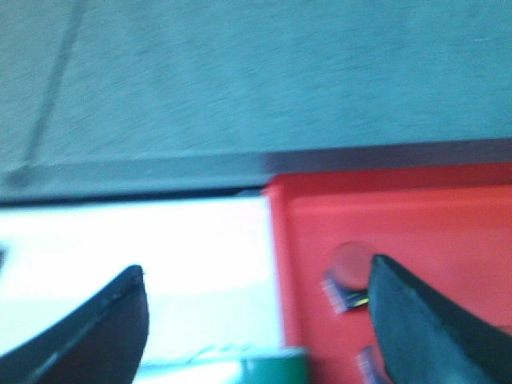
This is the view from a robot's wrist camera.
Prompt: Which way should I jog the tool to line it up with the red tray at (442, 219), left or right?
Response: Pretty sure it's right.

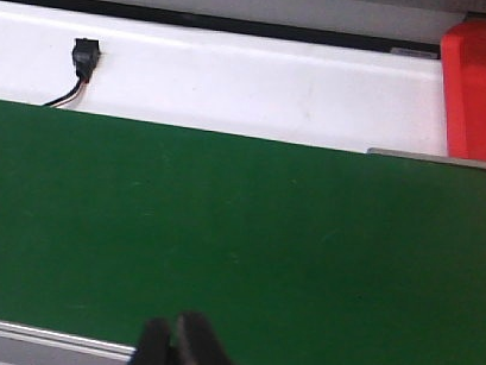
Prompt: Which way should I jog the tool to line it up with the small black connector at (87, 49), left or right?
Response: Pretty sure it's left.

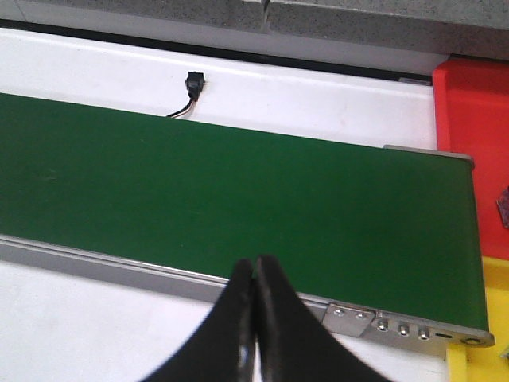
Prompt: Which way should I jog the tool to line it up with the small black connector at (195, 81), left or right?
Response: Pretty sure it's left.

